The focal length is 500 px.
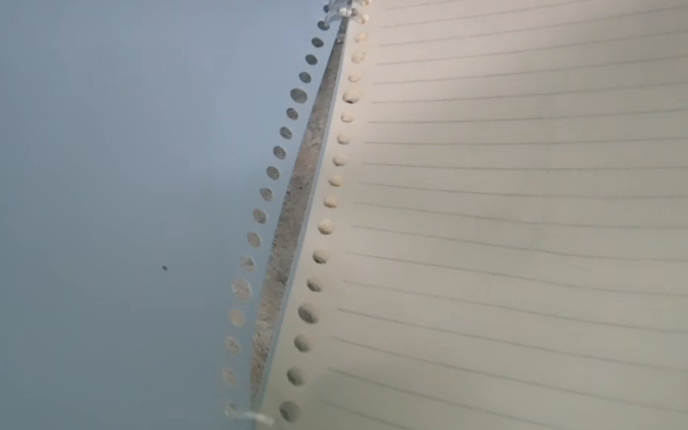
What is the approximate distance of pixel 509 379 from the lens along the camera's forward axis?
0.496 ft

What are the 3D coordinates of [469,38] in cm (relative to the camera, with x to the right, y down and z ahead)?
(4.4, -6.1, 19.8)

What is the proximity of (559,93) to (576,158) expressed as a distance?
2.3 cm

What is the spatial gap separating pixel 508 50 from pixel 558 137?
0.122ft

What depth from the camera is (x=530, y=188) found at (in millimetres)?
170

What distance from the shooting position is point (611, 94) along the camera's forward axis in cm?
17.5

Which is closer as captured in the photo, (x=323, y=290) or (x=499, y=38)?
(x=323, y=290)

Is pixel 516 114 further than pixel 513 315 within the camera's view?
Yes

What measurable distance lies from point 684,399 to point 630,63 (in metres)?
0.092

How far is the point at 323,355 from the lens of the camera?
159mm

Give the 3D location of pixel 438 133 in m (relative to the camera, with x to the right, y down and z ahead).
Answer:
(0.030, -0.027, 0.185)

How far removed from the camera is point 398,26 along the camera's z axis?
0.211 m

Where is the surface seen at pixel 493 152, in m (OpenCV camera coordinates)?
(0.046, -0.019, 0.177)

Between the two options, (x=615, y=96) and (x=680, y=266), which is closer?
(x=680, y=266)

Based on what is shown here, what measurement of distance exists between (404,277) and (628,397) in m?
0.059

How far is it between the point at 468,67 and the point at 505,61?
12 mm

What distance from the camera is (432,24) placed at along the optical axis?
20.6 cm

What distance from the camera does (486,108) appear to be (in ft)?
0.604

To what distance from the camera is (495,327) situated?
0.157m

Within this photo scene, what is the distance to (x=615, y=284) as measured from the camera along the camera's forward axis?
154mm

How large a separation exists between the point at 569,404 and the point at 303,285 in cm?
7.5
